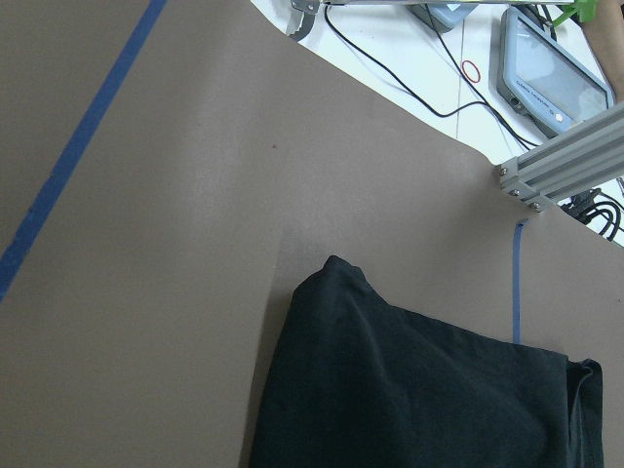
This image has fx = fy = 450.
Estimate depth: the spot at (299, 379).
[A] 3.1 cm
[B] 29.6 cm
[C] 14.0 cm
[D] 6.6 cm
B
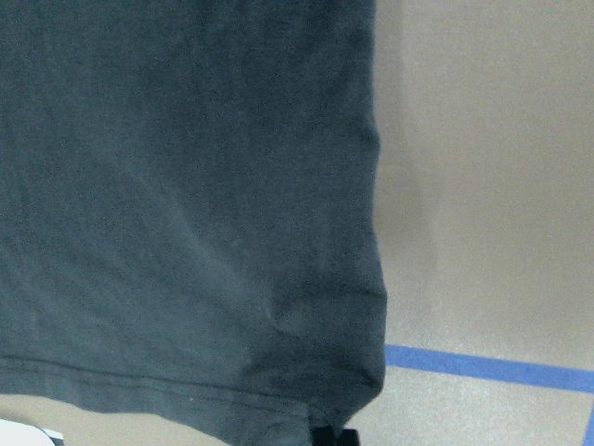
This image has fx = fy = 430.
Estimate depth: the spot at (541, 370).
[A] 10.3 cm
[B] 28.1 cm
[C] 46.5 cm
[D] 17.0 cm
D
